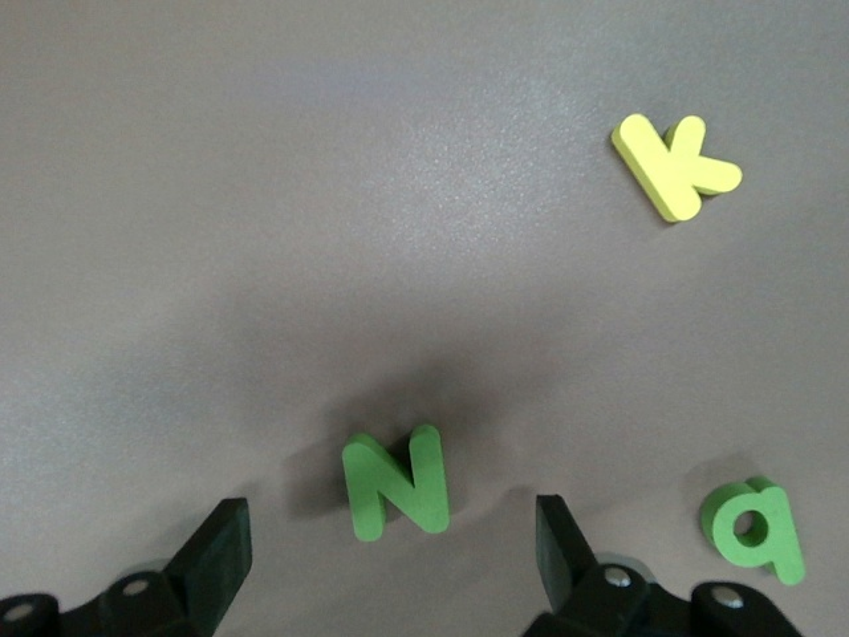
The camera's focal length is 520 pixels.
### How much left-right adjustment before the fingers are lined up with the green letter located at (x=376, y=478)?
4 mm to the left

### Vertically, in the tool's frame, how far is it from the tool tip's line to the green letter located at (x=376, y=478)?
14 mm up

